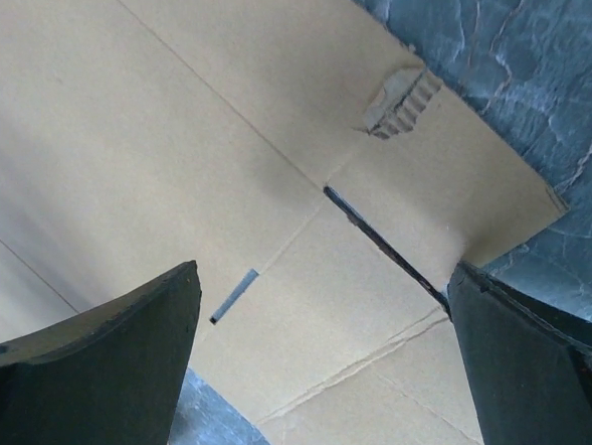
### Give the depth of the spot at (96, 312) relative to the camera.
Roughly 102 mm

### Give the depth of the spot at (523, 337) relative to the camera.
Roughly 90 mm

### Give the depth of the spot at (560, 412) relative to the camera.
Roughly 76 mm

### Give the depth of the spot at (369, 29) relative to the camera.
Roughly 125 mm

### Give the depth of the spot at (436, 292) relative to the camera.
Roughly 158 mm

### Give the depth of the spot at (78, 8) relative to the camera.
Roughly 178 mm

